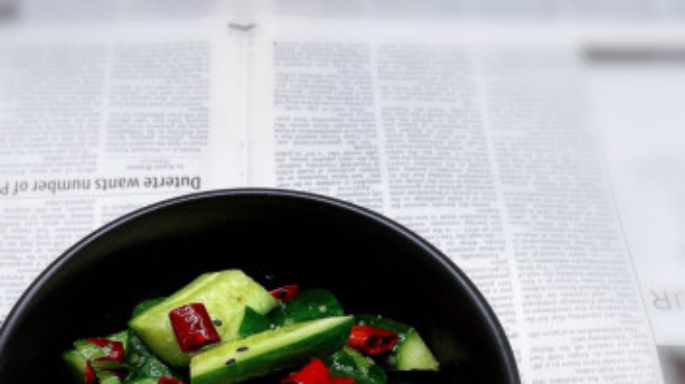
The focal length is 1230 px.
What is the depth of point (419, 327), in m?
0.413
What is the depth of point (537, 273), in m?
0.481
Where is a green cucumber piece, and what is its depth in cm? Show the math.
Location: (267, 352)
Opposite edges: (191, 377), (350, 327)
Apparent size = sqrt((350 - 191)**2 + (377 - 327)**2) = 167 px
Physical size ~ 5.0 cm
Depth = focal length * physical size / apparent size = 1230 * 5.0 / 167 = 36.8 cm
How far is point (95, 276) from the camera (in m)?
0.404
